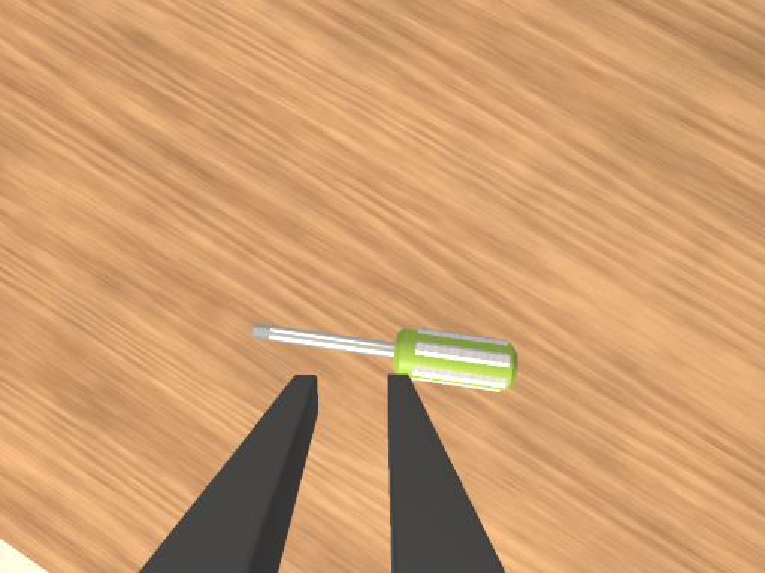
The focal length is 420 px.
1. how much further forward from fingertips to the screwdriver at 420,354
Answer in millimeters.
90 millimeters
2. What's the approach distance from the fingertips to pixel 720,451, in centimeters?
8.8 centimeters
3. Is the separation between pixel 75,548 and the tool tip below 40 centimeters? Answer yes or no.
yes
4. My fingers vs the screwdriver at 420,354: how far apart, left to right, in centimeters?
2.6 centimeters to the right
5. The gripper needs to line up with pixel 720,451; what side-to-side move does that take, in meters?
0.182 meters to the right
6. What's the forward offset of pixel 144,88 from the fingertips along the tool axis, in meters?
0.166 meters
